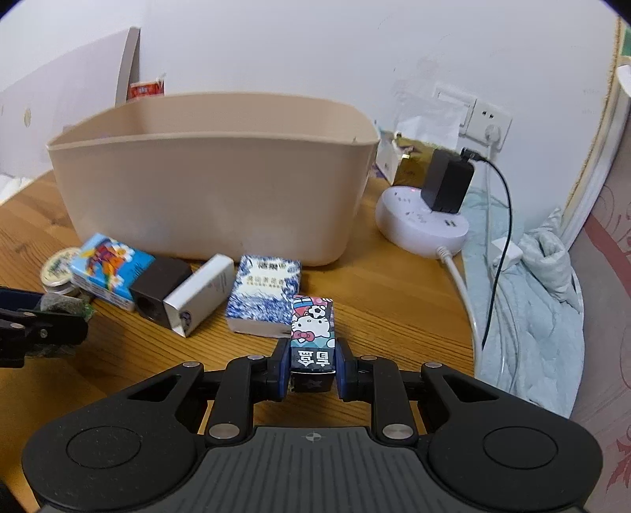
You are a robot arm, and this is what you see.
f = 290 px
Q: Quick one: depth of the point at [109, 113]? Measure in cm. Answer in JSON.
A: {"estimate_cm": 24.8}
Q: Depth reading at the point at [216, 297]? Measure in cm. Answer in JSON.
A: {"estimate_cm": 20.6}
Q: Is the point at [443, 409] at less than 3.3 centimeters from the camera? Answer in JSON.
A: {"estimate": false}
